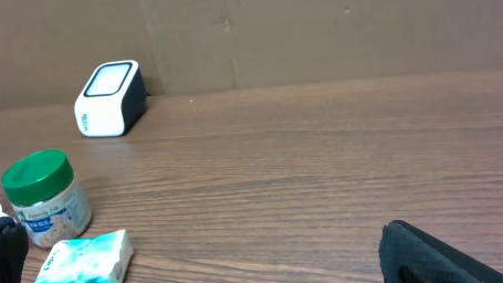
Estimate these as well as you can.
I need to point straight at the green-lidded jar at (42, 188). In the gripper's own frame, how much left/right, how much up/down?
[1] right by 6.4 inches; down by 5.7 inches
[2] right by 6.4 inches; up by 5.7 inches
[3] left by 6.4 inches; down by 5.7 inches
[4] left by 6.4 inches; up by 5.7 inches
3

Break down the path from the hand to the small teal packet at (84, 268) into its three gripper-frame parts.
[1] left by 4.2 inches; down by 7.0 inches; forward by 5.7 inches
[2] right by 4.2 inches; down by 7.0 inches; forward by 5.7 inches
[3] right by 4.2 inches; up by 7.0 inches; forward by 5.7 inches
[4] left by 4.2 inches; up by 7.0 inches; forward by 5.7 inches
1

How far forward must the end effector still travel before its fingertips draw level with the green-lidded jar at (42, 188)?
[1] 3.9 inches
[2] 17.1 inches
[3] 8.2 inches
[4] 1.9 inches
3

